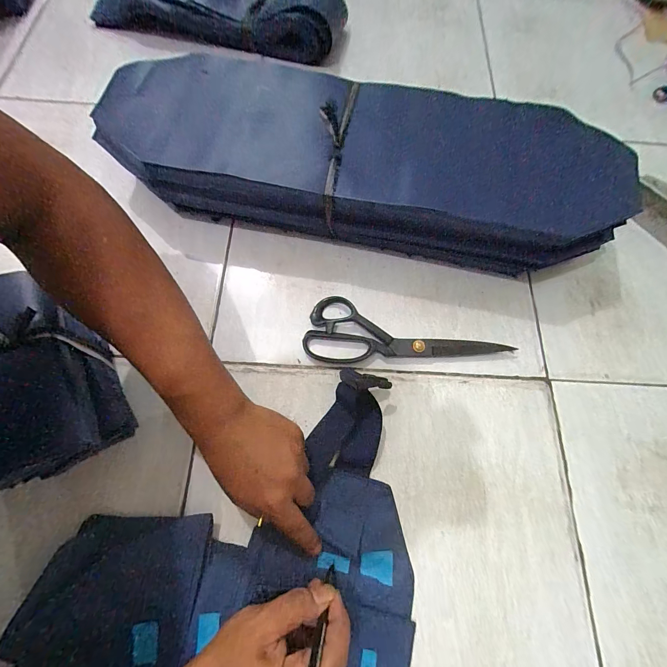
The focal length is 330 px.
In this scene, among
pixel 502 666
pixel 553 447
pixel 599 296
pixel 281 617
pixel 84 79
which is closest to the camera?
pixel 281 617

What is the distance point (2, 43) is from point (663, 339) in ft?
3.430

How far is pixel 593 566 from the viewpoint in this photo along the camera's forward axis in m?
0.324

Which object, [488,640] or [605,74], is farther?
[605,74]

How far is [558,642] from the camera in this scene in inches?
11.96

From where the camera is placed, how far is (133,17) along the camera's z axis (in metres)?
0.615

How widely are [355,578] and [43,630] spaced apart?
261mm

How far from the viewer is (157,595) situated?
296 millimetres

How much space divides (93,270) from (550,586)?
48.5 centimetres

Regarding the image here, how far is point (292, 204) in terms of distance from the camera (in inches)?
14.69

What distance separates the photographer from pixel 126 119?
1.200 ft

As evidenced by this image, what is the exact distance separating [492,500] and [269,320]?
0.315 m

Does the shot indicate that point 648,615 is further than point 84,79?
No

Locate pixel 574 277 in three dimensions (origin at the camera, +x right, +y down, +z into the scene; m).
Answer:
(0.321, -0.075, 0.436)

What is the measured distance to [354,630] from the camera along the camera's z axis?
0.969 feet

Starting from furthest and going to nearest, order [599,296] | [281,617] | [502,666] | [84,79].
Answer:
[84,79]
[599,296]
[502,666]
[281,617]

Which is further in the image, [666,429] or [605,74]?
[605,74]

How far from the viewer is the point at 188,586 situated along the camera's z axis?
0.993 ft

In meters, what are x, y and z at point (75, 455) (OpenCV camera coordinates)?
(-0.236, 0.112, 0.300)

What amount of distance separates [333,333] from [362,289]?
0.247ft

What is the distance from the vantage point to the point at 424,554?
323mm

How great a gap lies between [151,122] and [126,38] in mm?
313

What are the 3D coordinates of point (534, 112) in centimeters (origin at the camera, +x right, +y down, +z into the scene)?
(23.4, -25.7, 38.1)
